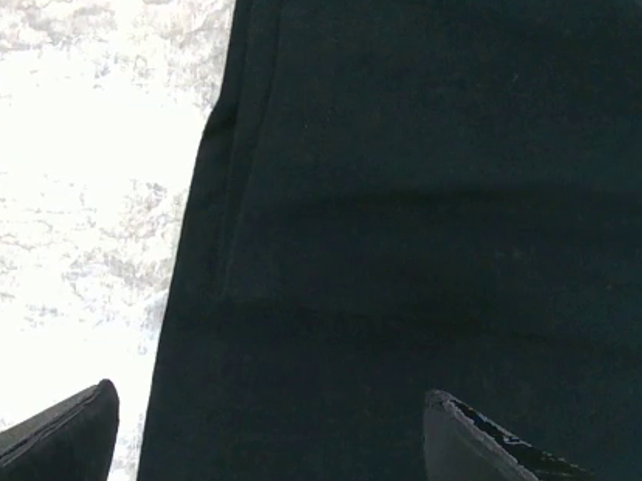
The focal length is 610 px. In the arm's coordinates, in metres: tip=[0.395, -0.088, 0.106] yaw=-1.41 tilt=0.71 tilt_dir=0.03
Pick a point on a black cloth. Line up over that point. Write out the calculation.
Black cloth: pixel (492, 177)
Going straight down, the gripper lands at: (254, 334)
Error right in the picture: about 0.088 m
Error up in the picture: about 0.060 m
Picture right, in the arm's axes = (cos(yaw), sin(yaw)) = (cos(-1.41), sin(-1.41)) = (0.160, -0.987)
Picture up, in the arm's axes = (-sin(yaw), cos(yaw)) = (0.987, 0.160)
Move = error right * picture right + error up * picture up = 0.088 * (0.160, -0.987) + 0.060 * (0.987, 0.160) = (0.073, -0.077) m
Target = tip + move = (0.395, -0.088) + (0.073, -0.077) = (0.468, -0.165) m
Distance to move = sqrt(0.073^2 + (-0.077)^2) = 0.106 m
Lined up before moving (within 0.02 m)? 0.106 >= 0.02, so no
